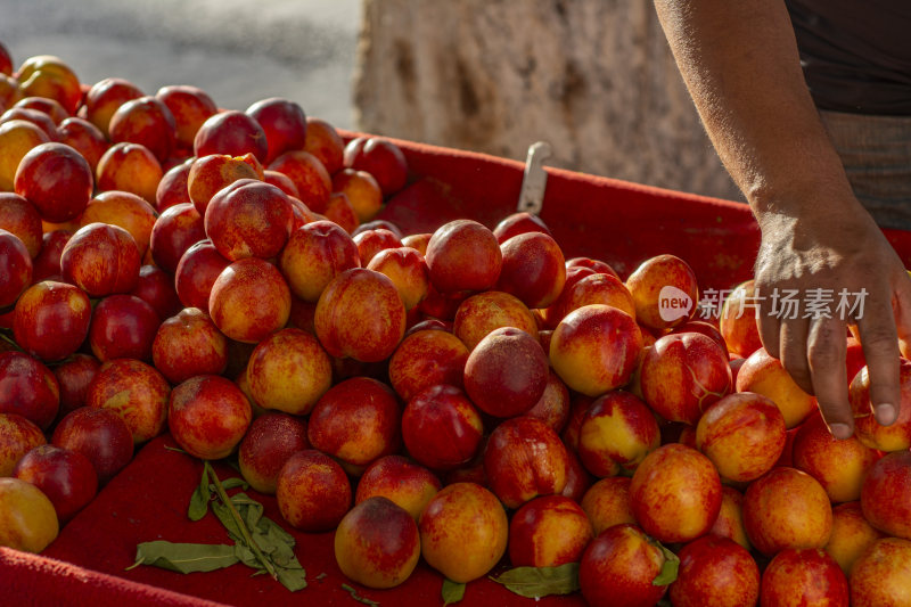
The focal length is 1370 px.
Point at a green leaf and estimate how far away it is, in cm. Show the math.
Pixel: (185, 556)
Endpoints: (136, 555), (237, 559)
Span in pixels = √((237 - 136)² + (559 - 555)²) = 101 px
Physical span ≈ 6.8 cm
Depth = focal length × physical span / span in pixels = 1370 × 6.8 / 101 = 92.2 cm
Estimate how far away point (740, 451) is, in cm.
93.1
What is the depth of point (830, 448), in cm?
94.4
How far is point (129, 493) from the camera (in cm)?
97.4
